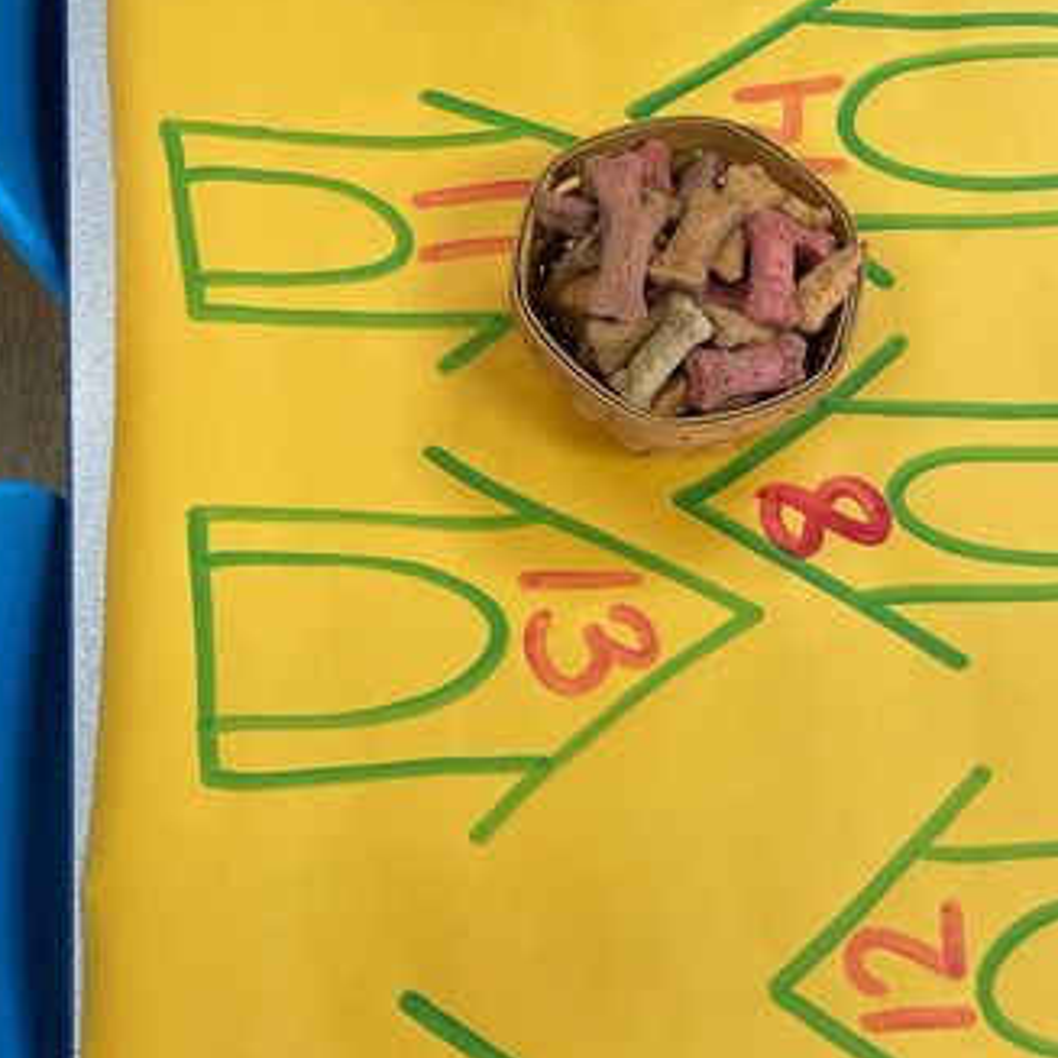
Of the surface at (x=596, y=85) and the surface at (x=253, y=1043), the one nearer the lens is the surface at (x=253, y=1043).
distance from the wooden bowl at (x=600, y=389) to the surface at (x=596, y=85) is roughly 256 mm
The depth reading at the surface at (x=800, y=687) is 1204 mm.
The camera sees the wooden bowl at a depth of 1138 mm.
